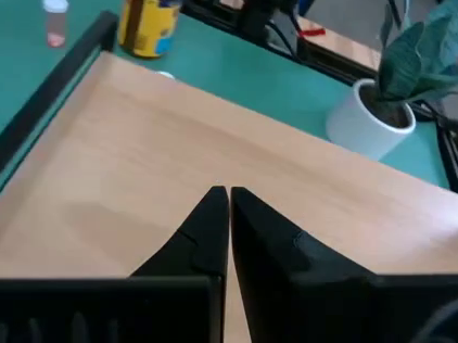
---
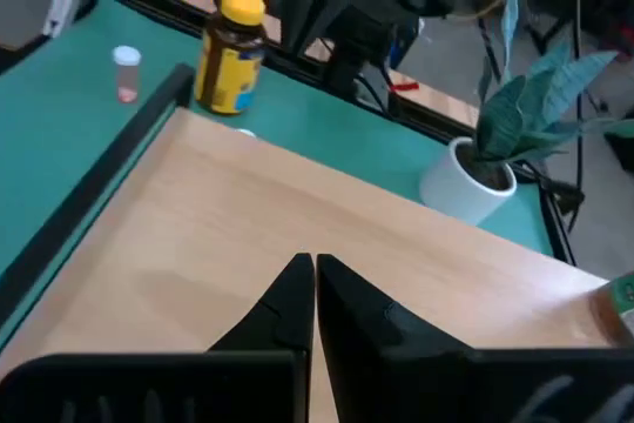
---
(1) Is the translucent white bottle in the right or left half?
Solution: left
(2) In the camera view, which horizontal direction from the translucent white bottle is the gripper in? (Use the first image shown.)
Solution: right
